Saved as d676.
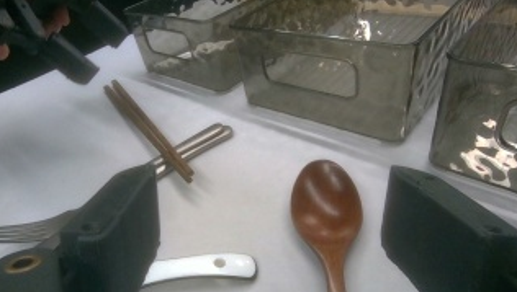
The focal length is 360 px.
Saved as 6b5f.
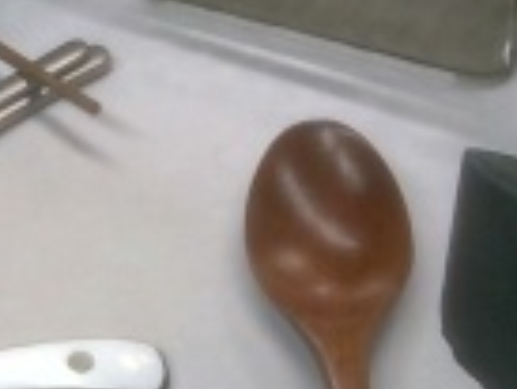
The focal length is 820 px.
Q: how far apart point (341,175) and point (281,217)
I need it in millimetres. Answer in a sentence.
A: The vector from point (341,175) to point (281,217) has a length of 19 millimeters.
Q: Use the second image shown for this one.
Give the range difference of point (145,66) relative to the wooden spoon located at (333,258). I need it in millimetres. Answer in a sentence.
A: Compared with the wooden spoon located at (333,258), point (145,66) is farther from the lens by 93 millimeters.
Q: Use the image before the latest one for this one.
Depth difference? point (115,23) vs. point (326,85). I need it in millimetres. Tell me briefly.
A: Relative to point (326,85), point (115,23) is further back by 61 millimeters.
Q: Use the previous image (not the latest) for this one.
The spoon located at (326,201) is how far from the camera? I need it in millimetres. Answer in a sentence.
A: The distance from the camera to the spoon located at (326,201) is 209 millimeters.
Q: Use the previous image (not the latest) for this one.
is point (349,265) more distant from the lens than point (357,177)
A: No
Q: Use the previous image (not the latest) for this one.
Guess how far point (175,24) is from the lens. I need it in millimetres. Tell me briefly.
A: The picture puts point (175,24) at a depth of 357 millimeters.
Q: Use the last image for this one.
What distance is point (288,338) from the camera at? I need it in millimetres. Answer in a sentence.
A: The estimated depth of point (288,338) from the camera is 209 millimeters.
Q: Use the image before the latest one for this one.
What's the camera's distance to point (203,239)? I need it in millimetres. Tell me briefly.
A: Measured from the camera, point (203,239) is 222 millimeters away.
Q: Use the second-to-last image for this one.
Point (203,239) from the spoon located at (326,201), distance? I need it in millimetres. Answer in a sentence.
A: The Euclidean distance from point (203,239) to the spoon located at (326,201) measures 80 millimeters.
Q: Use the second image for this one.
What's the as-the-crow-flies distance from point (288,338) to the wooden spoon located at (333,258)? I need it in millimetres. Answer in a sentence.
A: As the crow flies, point (288,338) to the wooden spoon located at (333,258) is 23 millimeters.
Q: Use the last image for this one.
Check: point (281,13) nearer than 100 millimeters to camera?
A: No
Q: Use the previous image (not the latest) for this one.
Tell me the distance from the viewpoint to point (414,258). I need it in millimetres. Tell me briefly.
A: Looking through the camera, point (414,258) is about 90 millimeters away.
